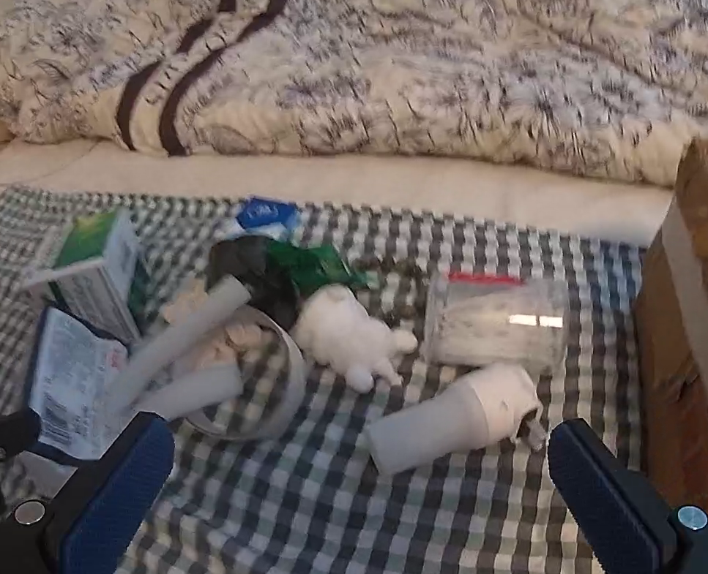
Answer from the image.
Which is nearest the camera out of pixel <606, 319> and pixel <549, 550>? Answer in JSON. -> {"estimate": "pixel <549, 550>"}
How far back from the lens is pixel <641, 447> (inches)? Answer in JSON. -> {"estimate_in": 8.8}
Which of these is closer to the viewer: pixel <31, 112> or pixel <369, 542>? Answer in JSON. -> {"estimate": "pixel <369, 542>"}
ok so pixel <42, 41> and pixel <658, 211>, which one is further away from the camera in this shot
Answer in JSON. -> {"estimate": "pixel <42, 41>"}
